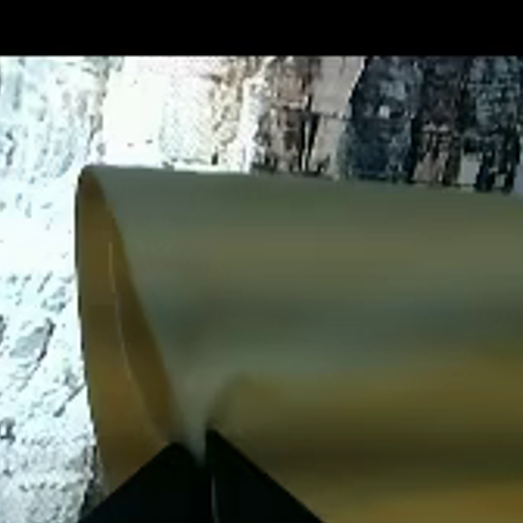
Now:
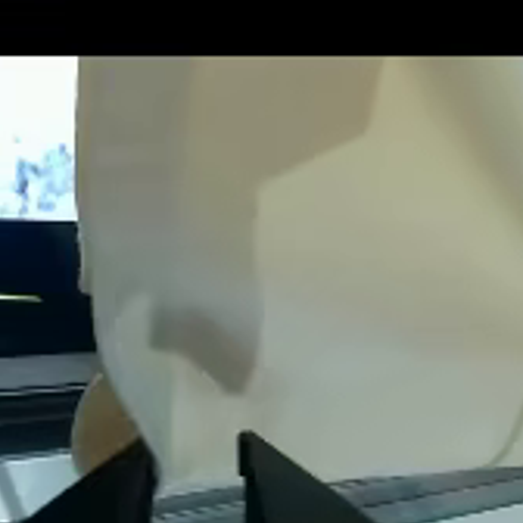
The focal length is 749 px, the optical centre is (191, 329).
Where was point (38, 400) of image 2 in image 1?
out of view
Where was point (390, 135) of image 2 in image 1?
out of view
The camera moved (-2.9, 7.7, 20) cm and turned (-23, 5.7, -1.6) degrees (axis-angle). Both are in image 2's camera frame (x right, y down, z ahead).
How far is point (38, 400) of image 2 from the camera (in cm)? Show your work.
Same point in image 1: out of view, so can't triangulate
Depth ≈ 18.9 cm
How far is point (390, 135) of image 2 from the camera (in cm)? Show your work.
Same point in image 1: out of view, so can't triangulate
Depth ≈ 16.4 cm
